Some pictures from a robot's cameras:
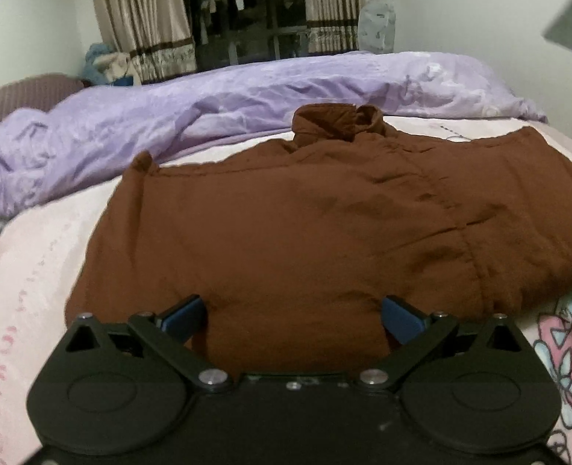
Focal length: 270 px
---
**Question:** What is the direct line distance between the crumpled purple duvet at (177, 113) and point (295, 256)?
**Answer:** approximately 17.5 inches

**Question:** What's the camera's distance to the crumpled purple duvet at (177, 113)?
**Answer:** approximately 18.4 inches

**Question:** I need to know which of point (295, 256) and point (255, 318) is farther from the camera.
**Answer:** point (295, 256)

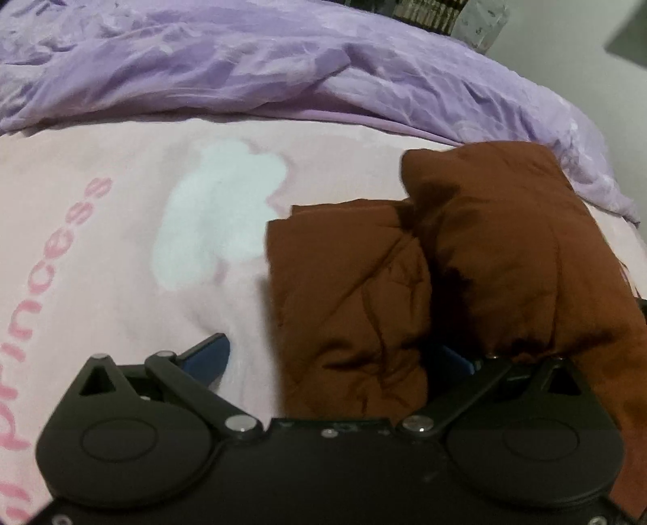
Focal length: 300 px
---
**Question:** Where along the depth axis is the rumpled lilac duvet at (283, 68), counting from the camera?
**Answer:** approximately 10.9 inches

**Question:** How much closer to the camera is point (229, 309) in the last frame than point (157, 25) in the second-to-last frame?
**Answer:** 56.6 inches

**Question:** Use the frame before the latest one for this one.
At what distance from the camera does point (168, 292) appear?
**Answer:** approximately 6.2 inches

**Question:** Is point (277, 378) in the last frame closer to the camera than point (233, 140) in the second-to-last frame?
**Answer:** yes

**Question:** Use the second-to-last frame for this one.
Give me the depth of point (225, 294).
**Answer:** approximately 5.9 inches

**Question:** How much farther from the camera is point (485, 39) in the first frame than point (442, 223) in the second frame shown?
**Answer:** 33.1 inches

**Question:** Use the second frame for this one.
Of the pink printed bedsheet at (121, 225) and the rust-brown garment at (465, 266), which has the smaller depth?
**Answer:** the rust-brown garment

